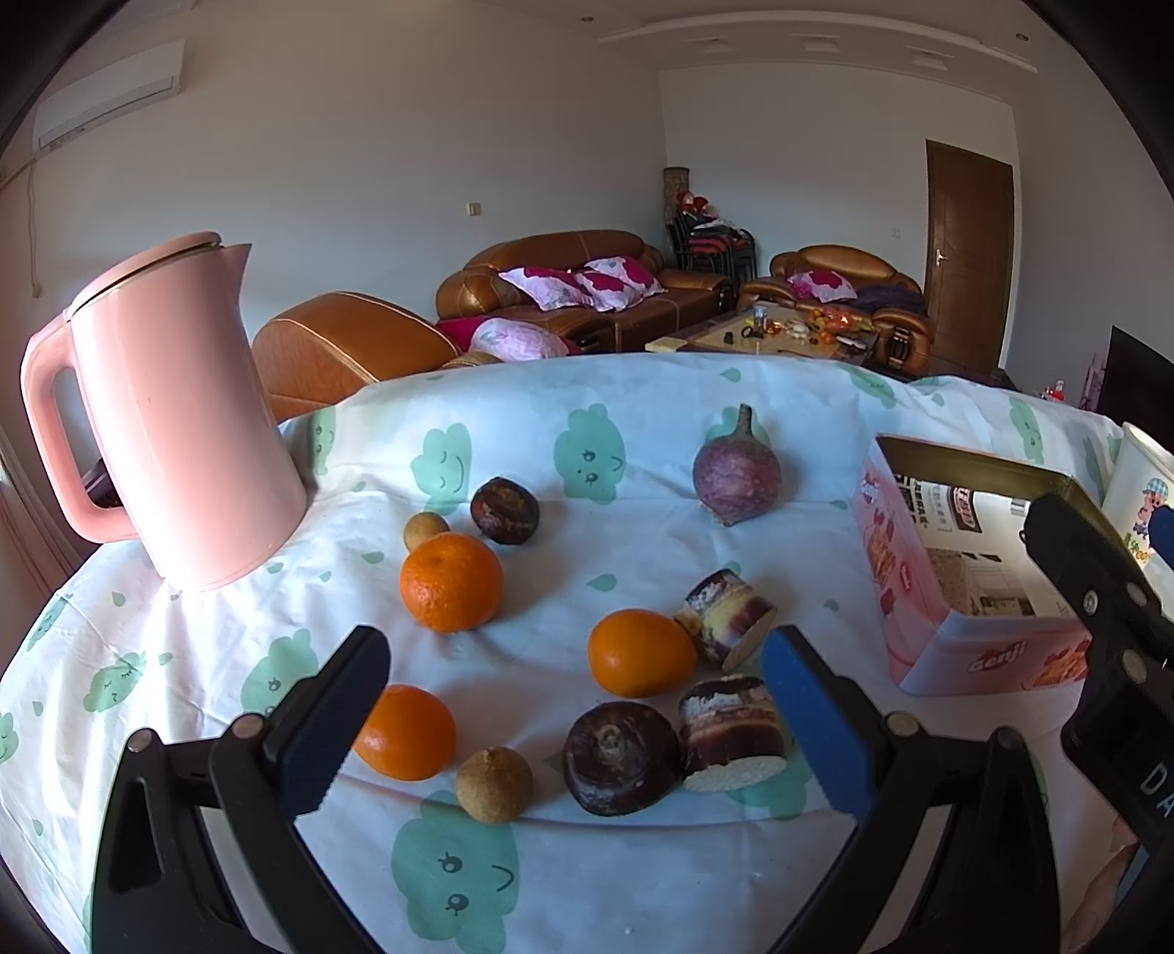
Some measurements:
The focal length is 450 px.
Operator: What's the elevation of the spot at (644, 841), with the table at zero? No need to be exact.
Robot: 0 cm
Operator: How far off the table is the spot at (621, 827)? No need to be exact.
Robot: 0 cm
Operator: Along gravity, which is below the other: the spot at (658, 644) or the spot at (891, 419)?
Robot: The spot at (658, 644)
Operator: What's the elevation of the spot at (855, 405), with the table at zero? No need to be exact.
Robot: 5 cm
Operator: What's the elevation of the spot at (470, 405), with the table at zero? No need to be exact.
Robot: 5 cm
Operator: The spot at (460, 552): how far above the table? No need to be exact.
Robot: 3 cm
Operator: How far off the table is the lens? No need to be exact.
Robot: 16 cm
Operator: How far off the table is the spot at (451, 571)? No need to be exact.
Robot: 3 cm
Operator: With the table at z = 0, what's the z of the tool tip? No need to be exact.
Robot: 5 cm
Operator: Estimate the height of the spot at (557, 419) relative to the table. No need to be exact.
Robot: 4 cm
